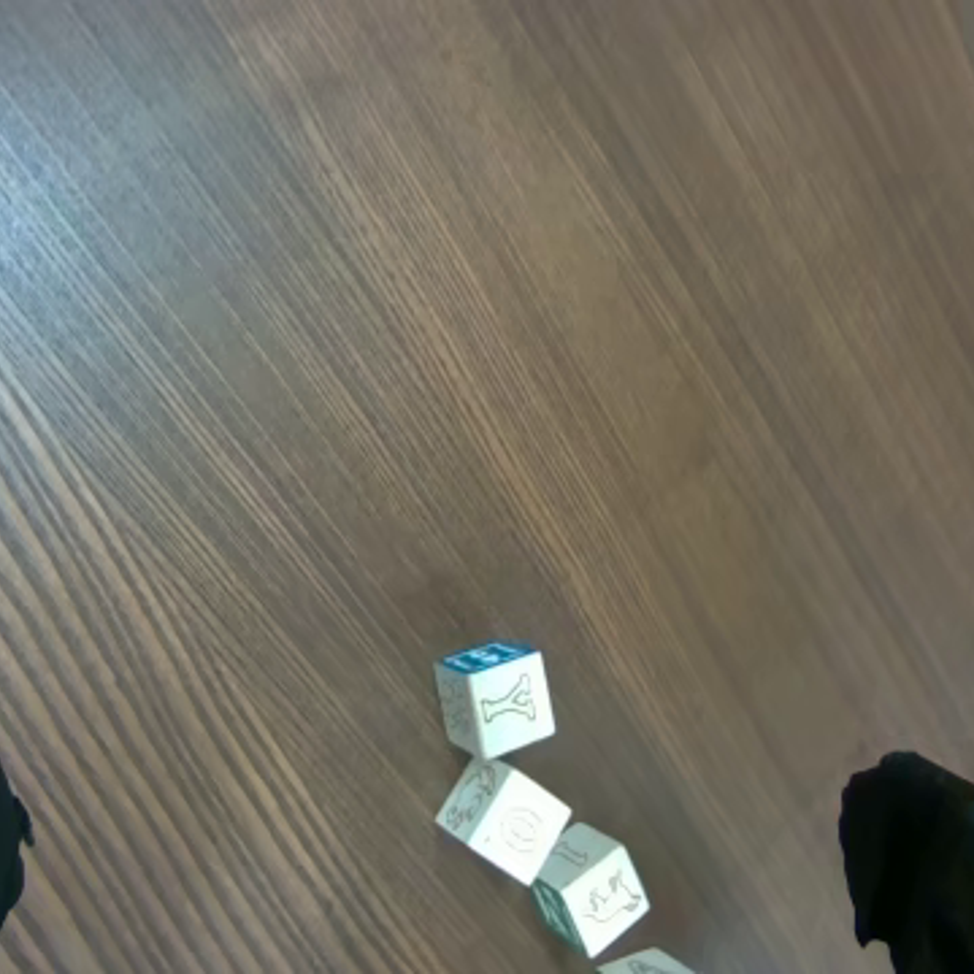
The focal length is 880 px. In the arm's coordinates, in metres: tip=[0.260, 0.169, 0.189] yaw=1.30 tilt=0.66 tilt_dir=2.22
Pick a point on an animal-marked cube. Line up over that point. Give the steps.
Animal-marked cube: at (493, 693)
Where the gripper would land: (167, 624)
Error right in the picture ≈ 0.103 m
Error up in the picture ≈ -0.024 m
Picture right, in the arm's axes = (cos(yaw), sin(yaw)) = (cos(1.30), sin(1.30)) = (0.267, 0.964)
Picture up, in the arm's axes = (-sin(yaw), cos(yaw)) = (-0.964, 0.267)
Move = error right × picture right + error up × picture up = 0.103 × (0.267, 0.964) + (-0.024) × (-0.964, 0.267) = (0.051, 0.093) m
New position = tip + move = (0.260, 0.169) + (0.051, 0.093) = (0.311, 0.262) m
Distance to move = √(0.051² + 0.093²) = 0.106 m
Lined up before the move (within 0.02 m)? 0.106 ≥ 0.02, so no
